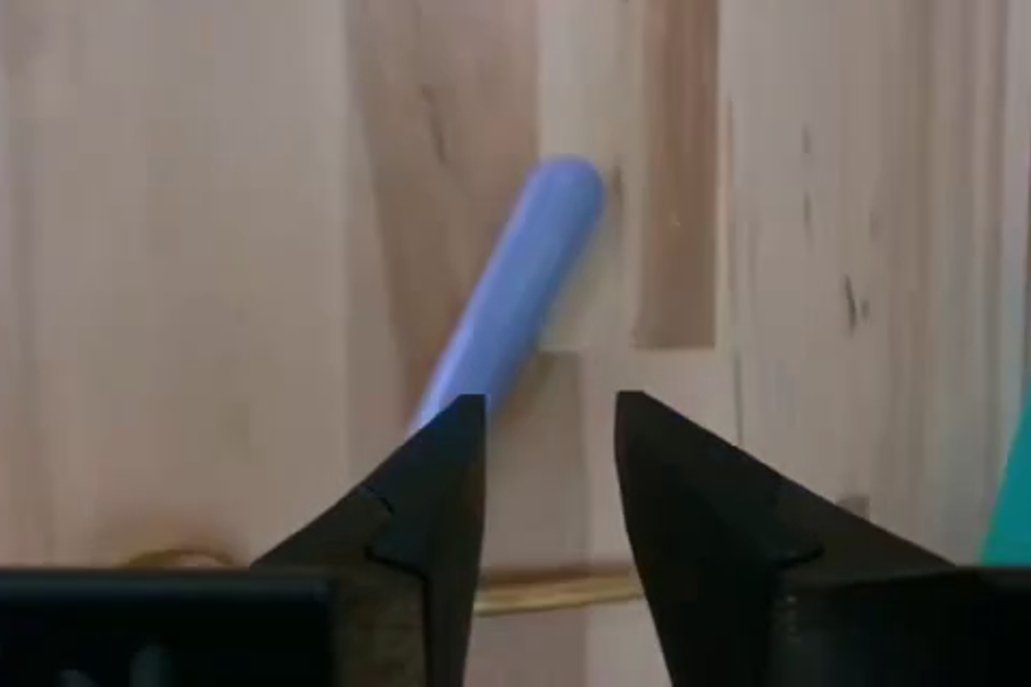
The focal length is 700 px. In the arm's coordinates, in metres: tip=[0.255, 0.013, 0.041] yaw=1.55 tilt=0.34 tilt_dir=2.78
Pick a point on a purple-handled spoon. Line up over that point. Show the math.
Purple-handled spoon: pixel (509, 309)
Going straight down, the gripper lands at: (514, 382)
Gap right in the image ~ -0.002 m
Gap up in the image ~ 0.017 m
Image right, in the arm's axes = (cos(yaw), sin(yaw)) = (cos(1.55), sin(1.55)) = (0.021, 1.000)
Image up, in the arm's axes = (-sin(yaw), cos(yaw)) = (-1.000, 0.021)
Move = gap right * image right + gap up * image up = -0.002 * (0.021, 1.000) + 0.017 * (-1.000, 0.021) = (-0.017, -0.002) m
Goal = tip + move = (0.255, 0.013) + (-0.017, -0.002) = (0.238, 0.011) m
Distance to move = sqrt((-0.017)**2 + (-0.002)**2) = 0.017 m
Lined up before the move (within 0.02 m)? 0.017 < 0.02, so yes
